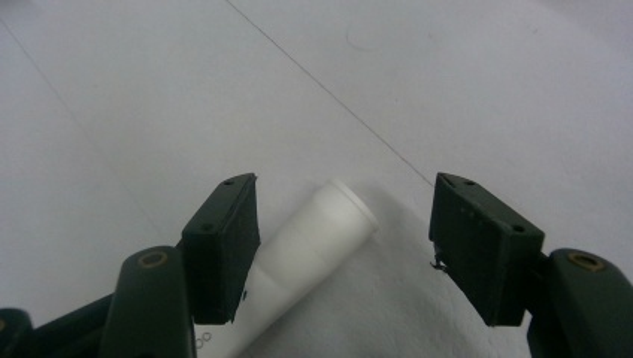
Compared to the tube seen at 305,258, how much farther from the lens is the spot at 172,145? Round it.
4 cm, approximately.
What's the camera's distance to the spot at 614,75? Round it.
Depth: 14 cm.
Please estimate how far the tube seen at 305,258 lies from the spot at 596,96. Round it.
approx 14 cm
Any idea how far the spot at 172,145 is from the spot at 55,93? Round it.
Straight line: 7 cm.
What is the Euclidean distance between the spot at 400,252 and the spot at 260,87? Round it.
roughly 9 cm
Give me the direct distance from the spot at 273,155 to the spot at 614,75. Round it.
Just about 15 cm.
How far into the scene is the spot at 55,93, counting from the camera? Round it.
Maybe 15 cm.
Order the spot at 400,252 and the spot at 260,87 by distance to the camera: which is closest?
The spot at 400,252 is closer.
